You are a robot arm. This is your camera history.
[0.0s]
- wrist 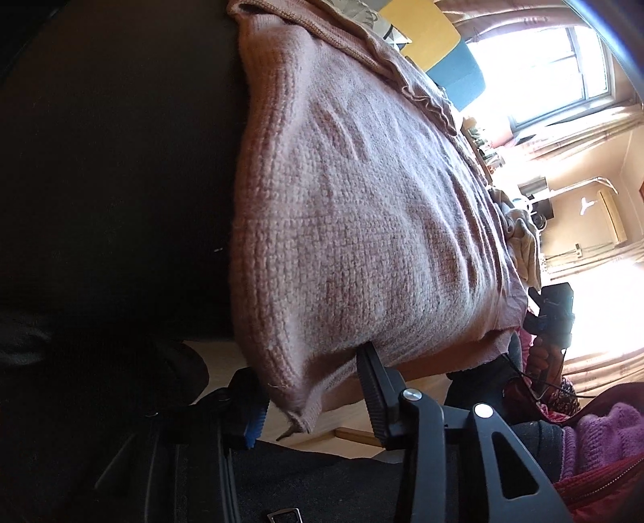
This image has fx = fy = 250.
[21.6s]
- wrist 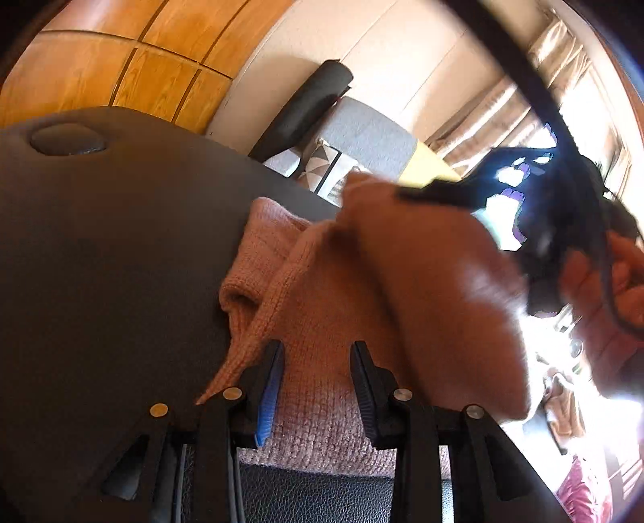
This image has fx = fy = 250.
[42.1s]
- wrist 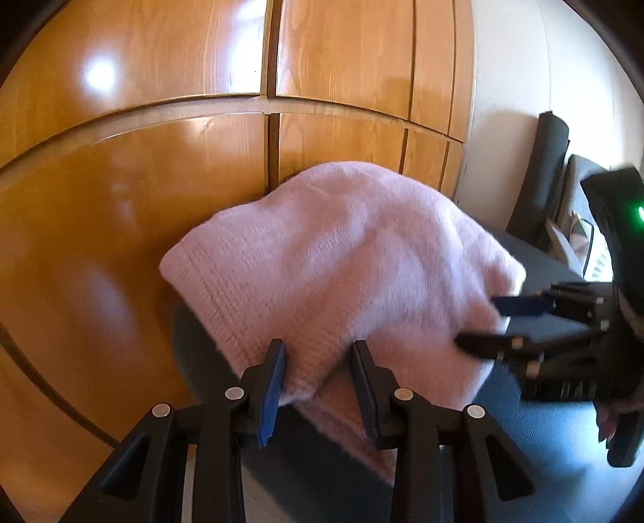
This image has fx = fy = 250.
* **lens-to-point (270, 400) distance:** 8.0 cm.
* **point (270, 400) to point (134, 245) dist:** 22.3 cm.
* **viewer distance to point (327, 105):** 27.6 cm.
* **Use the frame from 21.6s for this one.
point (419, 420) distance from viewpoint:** 6.1 cm.
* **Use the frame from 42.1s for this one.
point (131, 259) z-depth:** 20.7 cm.
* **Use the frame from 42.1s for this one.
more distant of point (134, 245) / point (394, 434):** Point (134, 245).
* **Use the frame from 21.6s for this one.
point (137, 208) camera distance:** 17.0 cm.
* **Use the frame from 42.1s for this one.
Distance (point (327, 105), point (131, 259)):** 30.5 cm.
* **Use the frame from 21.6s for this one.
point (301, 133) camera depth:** 88.4 cm.
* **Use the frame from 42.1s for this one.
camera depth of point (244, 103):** 21.3 cm.
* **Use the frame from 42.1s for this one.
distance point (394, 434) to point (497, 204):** 119.0 cm.
